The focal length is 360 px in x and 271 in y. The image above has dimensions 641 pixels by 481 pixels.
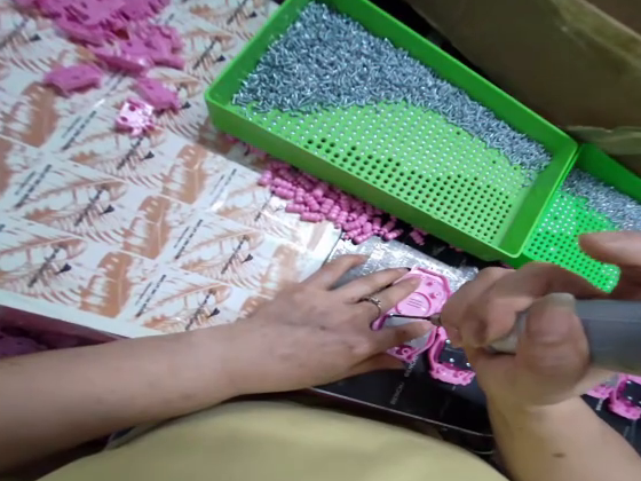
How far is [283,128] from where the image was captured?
0.929ft

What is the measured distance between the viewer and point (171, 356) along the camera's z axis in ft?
0.607

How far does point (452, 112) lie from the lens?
0.314m

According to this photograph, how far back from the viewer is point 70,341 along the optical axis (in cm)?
22.4

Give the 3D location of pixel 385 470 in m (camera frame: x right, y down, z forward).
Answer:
(0.033, 0.159, 0.158)

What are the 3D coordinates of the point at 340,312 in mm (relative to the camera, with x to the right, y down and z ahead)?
(12, 56, 206)

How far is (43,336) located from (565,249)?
395 millimetres

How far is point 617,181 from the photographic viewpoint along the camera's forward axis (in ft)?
1.065

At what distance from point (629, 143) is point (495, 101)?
11.1cm

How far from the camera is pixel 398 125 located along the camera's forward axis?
305 millimetres

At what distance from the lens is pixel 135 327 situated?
0.228 m

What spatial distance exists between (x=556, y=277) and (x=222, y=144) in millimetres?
237

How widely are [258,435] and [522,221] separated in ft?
0.954

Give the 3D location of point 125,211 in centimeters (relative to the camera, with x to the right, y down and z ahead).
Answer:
(-11.9, -1.9, 25.2)

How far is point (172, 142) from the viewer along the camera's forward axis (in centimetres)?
27.4

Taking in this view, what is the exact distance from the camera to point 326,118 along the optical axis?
291 mm

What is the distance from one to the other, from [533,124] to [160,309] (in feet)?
1.104
